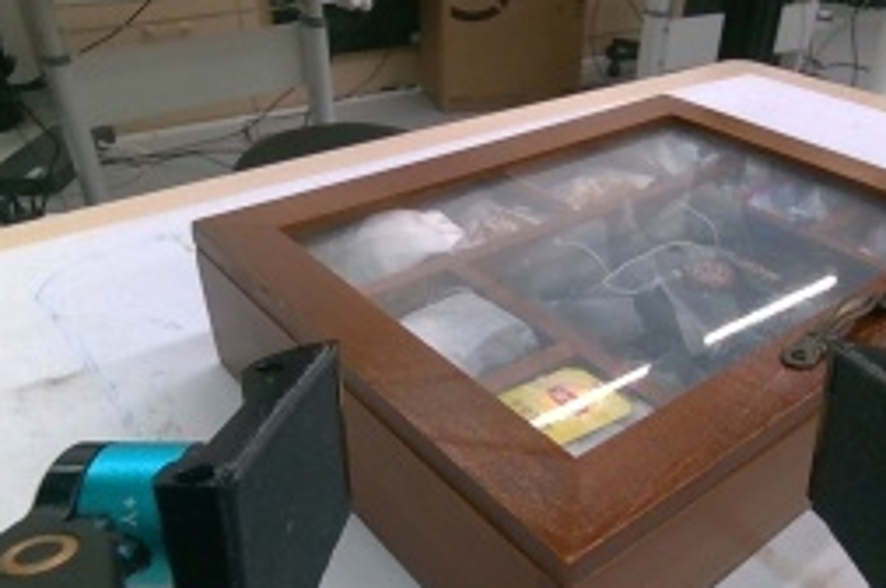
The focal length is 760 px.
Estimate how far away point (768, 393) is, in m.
0.204
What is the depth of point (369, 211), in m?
0.298
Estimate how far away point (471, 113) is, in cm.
268.1
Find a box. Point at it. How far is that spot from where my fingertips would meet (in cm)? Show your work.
Where the fingertips would meet: pixel (579, 434), depth ≈ 11.4 cm
Box: pixel (502, 8), depth ≈ 253.4 cm
Forward = object depth - fingertip depth = 253.4 - 11.4 = 242.0 cm
Right of the fingertips ≈ -5.2 cm
Down from the fingertips ≈ -126.7 cm
Distance = sqrt(forward^2 + right^2 + down^2) = sqrt(242.0^2 + (-5.2)^2 + (-126.7)^2) = 273.2 cm
